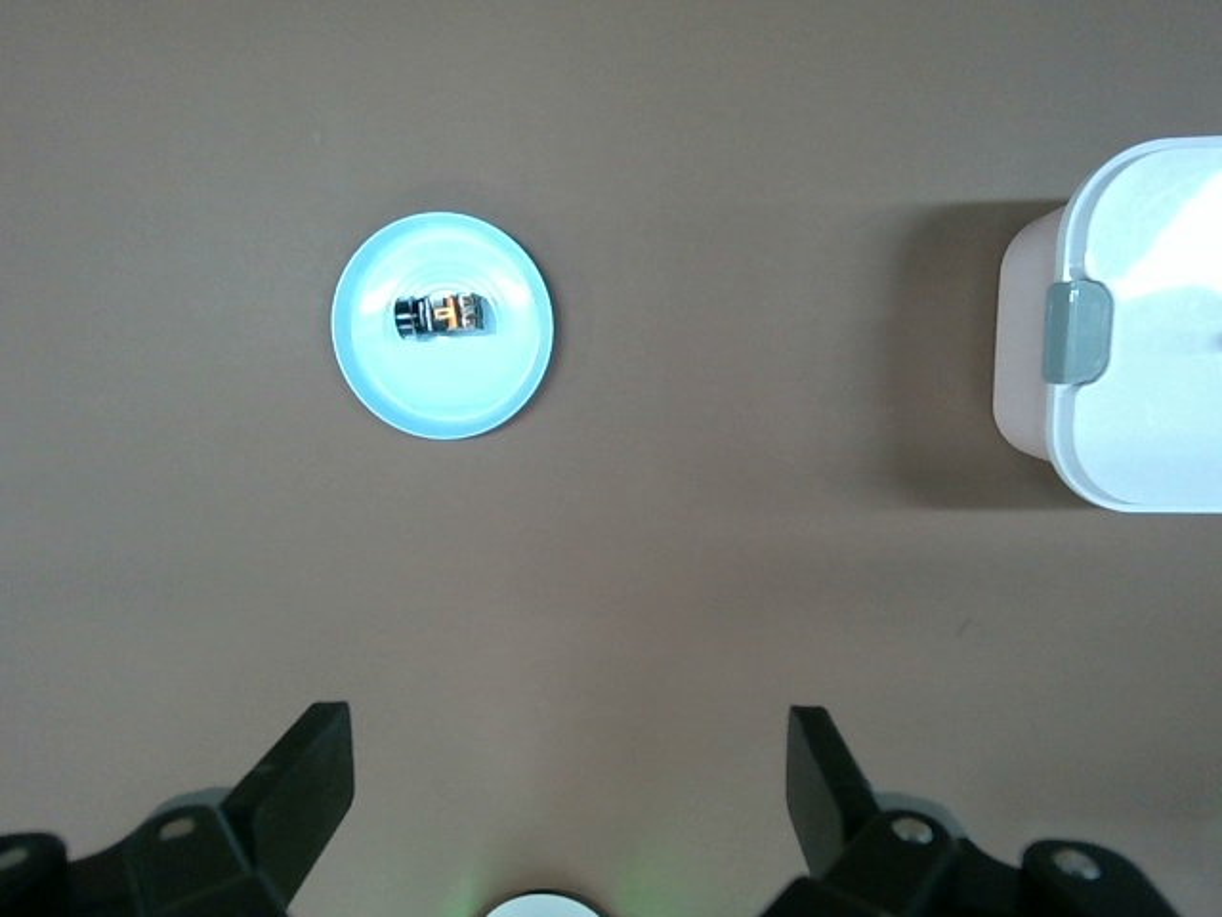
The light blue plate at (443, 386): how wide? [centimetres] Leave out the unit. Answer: 18.2
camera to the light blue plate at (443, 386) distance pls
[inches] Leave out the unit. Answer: 24.7
